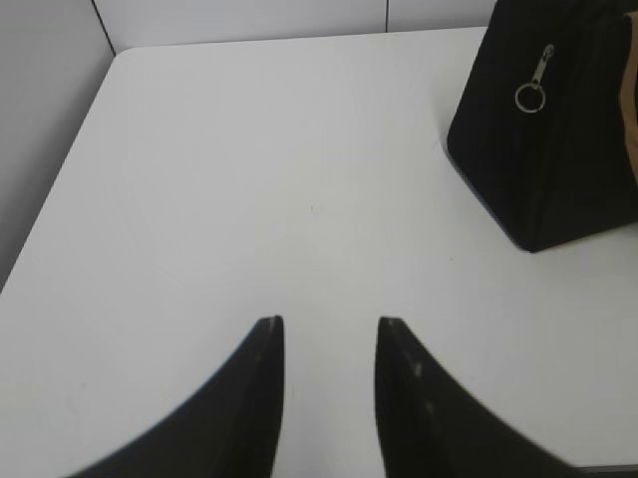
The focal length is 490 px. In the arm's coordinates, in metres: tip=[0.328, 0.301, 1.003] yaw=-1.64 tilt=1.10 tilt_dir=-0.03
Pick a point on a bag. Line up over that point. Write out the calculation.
Bag: at (543, 134)
Spot straight below the gripper: below the image
Gap right in the image ≈ 0.157 m
Gap up in the image ≈ 0.247 m
Image right, in the arm's axes = (cos(yaw), sin(yaw)) = (cos(-1.64), sin(-1.64)) = (-0.069, -0.998)
Image up, in the arm's axes = (-sin(yaw), cos(yaw)) = (0.998, -0.069)
Move = gap right * image right + gap up * image up = 0.157 * (-0.069, -0.998) + 0.247 * (0.998, -0.069) = (0.236, -0.174) m
New position = tip + move = (0.328, 0.301) + (0.236, -0.174) = (0.564, 0.127) m
Distance to move = sqrt(0.236^2 + (-0.174)^2) = 0.293 m
Lined up already (within 0.02 m)? 0.293 >= 0.02, so no
